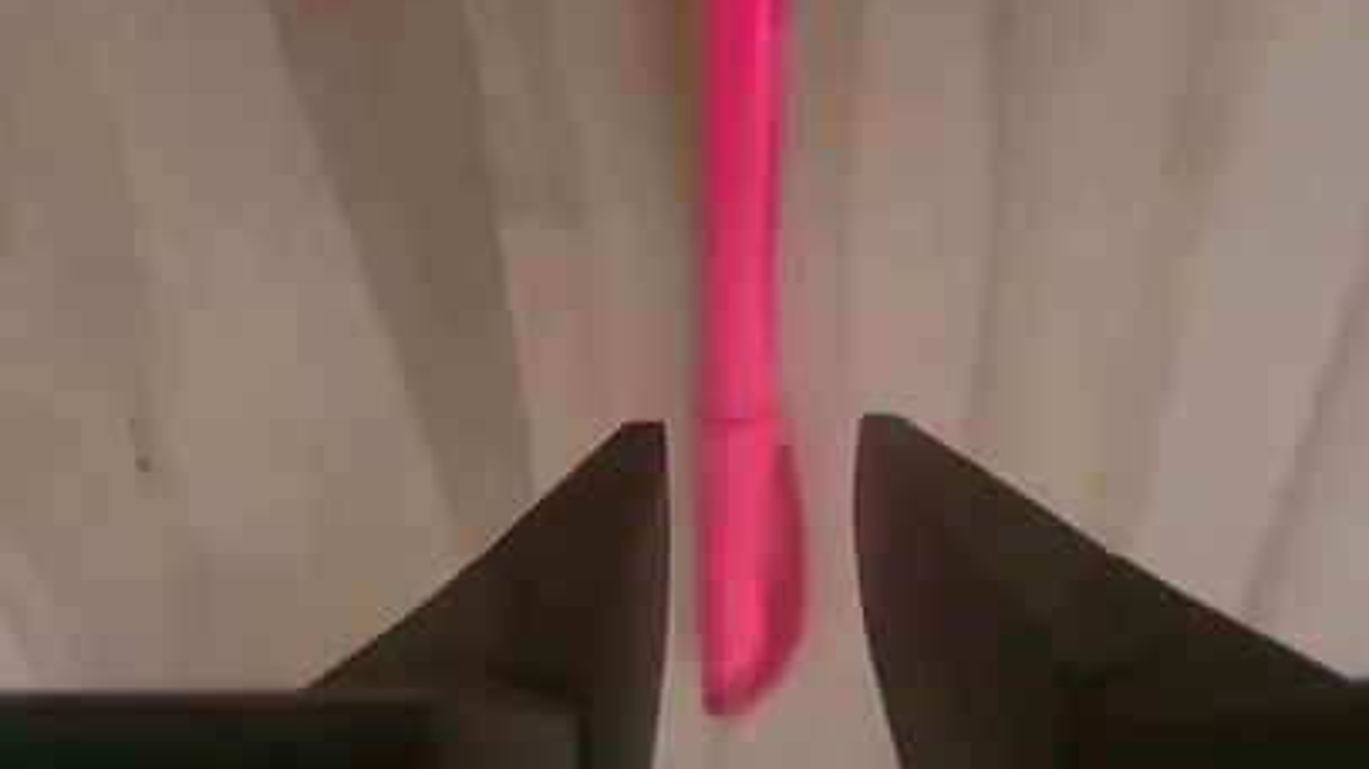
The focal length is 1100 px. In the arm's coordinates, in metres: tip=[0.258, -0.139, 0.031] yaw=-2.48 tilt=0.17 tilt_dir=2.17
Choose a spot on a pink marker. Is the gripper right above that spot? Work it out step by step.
Pink marker: pixel (743, 170)
Spot straight below the gripper: (750, 272)
Offset right in the image ≈ -0.001 m
Offset up in the image ≈ 0.015 m
Image right, in the arm's axes = (cos(yaw), sin(yaw)) = (cos(-2.48), sin(-2.48)) = (-0.789, -0.614)
Image up, in the arm's axes = (-sin(yaw), cos(yaw)) = (0.614, -0.789)
Move = offset right × image right + offset up × image up = -0.001 × (-0.789, -0.614) + 0.015 × (0.614, -0.789) = (0.010, -0.011) m
Goal = tip + move = (0.258, -0.139) + (0.010, -0.011) = (0.268, -0.150) m
Distance to move = √(0.010² + (-0.011)²) = 0.015 m
Lined up (within 0.02 m)? 0.015 < 0.02, so yes
